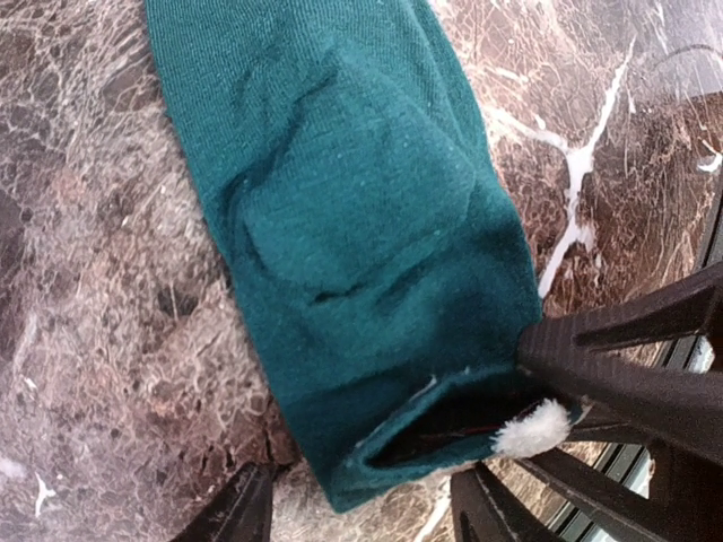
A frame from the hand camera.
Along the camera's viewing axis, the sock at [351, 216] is 3 inches out.
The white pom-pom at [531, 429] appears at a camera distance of 3 inches.
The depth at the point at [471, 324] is 4 inches.
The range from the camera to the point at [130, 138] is 3 inches.
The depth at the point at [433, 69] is 4 inches.
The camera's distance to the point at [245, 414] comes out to 4 inches.
